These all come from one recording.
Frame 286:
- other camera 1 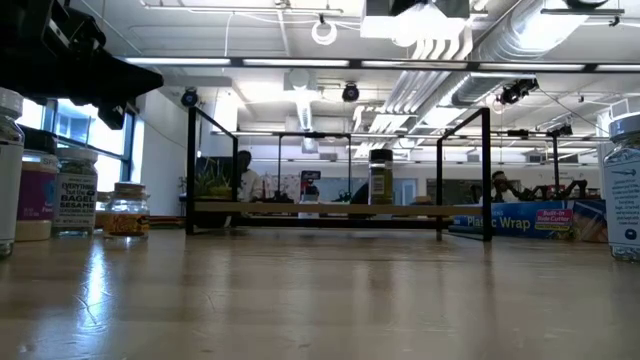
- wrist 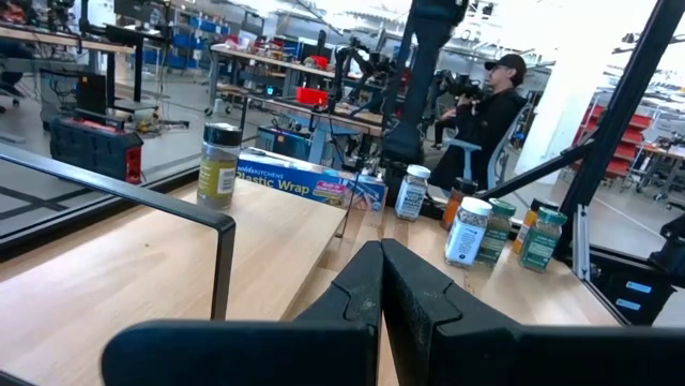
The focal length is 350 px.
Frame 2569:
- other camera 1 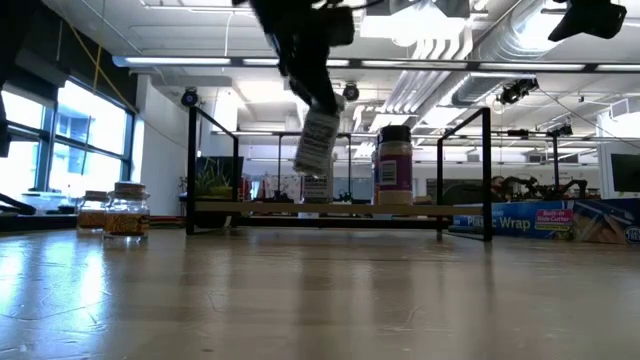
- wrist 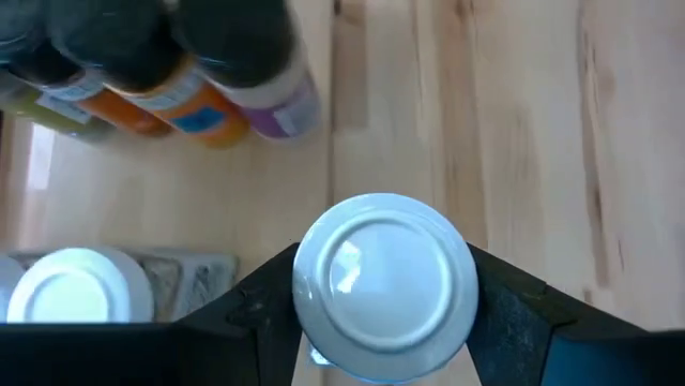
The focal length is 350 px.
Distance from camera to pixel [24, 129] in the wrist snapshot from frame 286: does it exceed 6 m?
No.
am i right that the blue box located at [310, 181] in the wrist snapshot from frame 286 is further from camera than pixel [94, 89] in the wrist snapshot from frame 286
No.
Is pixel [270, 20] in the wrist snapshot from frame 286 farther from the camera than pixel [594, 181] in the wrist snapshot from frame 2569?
Yes.
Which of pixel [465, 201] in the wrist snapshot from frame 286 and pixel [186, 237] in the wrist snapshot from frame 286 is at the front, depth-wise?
Pixel [186, 237] in the wrist snapshot from frame 286.
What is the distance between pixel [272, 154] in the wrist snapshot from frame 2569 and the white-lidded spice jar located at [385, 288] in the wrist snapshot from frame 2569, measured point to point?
0.17 m.
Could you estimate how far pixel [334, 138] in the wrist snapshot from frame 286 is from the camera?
2.27 m.
